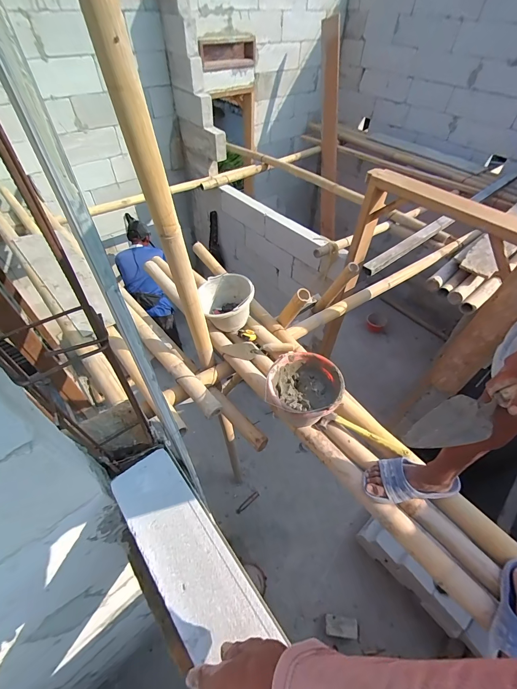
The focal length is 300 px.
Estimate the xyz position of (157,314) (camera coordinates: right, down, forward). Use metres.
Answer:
(-0.807, -0.240, 2.388)

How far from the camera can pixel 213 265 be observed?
5.064 ft

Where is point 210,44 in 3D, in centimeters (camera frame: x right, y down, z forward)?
(-31.5, -197.9, 197.6)

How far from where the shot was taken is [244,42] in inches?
82.80

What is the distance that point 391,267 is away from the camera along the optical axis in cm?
178.3

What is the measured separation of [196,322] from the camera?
1.074 metres

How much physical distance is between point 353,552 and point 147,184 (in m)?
2.532

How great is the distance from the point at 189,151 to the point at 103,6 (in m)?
2.113

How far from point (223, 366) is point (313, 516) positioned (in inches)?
64.92

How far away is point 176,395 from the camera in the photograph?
1.155 meters

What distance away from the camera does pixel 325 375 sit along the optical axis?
1006mm

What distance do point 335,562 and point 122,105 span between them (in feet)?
8.536

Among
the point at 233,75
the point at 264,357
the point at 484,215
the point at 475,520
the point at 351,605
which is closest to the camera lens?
the point at 475,520

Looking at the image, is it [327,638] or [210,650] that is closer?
[210,650]

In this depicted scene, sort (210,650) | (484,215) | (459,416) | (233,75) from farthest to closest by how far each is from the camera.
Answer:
(233,75)
(484,215)
(459,416)
(210,650)

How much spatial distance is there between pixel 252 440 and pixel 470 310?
1.236m

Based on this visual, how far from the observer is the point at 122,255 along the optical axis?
7.496 ft

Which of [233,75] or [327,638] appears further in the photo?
[233,75]

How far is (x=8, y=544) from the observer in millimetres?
404

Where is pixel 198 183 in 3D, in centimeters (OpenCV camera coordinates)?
(-45.0, -120.8, 224.7)

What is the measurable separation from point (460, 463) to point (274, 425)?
1.983m

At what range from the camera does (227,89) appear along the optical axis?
7.296 feet

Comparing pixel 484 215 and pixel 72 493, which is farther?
pixel 484 215
